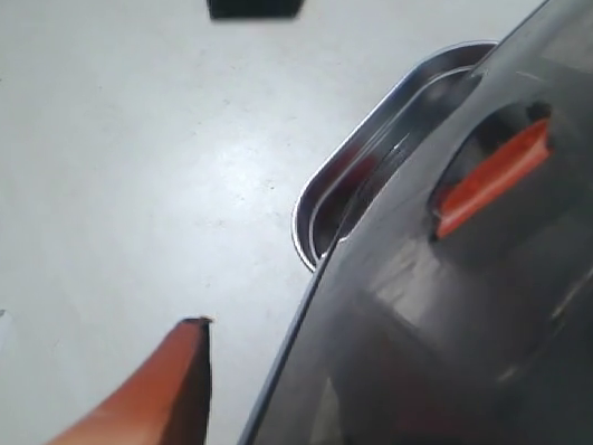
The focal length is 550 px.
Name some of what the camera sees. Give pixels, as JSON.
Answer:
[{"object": "lid", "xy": [461, 333]}]

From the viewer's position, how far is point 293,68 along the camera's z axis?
0.430 m

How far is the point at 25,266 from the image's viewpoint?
43.8 centimetres

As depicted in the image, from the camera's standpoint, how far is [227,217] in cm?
38.4

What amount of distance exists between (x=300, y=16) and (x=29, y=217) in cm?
28.4

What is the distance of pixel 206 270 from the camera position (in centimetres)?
37.0

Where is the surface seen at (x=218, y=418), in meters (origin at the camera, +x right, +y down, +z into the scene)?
(-0.011, 0.027, 0.078)

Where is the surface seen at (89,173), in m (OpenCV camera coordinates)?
(-0.174, -0.041, 0.460)

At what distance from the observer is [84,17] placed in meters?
0.583

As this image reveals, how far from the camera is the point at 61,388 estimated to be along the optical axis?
369mm

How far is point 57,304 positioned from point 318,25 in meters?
0.296

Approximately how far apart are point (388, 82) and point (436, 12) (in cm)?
6.7

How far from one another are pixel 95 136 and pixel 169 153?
90 millimetres

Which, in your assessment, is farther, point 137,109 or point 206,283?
point 137,109

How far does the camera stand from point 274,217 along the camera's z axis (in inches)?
14.55

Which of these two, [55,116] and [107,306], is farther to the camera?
[55,116]

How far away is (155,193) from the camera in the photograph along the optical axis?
0.421m
